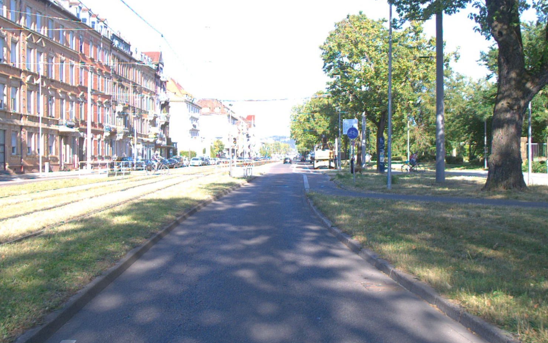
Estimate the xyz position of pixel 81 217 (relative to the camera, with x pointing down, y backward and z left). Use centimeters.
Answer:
(95, -1292, 418)

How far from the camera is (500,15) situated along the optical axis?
19338 millimetres

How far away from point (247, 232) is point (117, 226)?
287 centimetres

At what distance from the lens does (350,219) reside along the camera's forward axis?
1373 cm

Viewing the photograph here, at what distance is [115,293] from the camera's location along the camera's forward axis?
683cm

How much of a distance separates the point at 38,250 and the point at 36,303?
121 inches

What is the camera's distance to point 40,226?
11310 millimetres

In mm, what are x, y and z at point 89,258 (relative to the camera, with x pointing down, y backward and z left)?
(1109, -7947, 2467)

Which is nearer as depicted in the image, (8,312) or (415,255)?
(8,312)

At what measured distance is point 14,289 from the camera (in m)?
5.96

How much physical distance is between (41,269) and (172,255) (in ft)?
9.50

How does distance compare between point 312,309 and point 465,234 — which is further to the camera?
point 465,234

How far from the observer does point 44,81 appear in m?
56.7

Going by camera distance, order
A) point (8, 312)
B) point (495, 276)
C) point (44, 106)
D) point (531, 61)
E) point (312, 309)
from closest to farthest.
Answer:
point (8, 312)
point (312, 309)
point (495, 276)
point (531, 61)
point (44, 106)

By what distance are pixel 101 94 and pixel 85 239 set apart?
225ft

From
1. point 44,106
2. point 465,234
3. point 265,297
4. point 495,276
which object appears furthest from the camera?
point 44,106

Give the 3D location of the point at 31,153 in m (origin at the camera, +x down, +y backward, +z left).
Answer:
(-1.63, -54.84, 22.43)

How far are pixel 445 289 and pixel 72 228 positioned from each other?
22.7 ft

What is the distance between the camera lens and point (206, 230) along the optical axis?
1297 centimetres

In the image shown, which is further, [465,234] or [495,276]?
[465,234]

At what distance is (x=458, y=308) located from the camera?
20.9 ft

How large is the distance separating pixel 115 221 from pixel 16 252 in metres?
4.00

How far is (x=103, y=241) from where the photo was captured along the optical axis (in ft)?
30.9
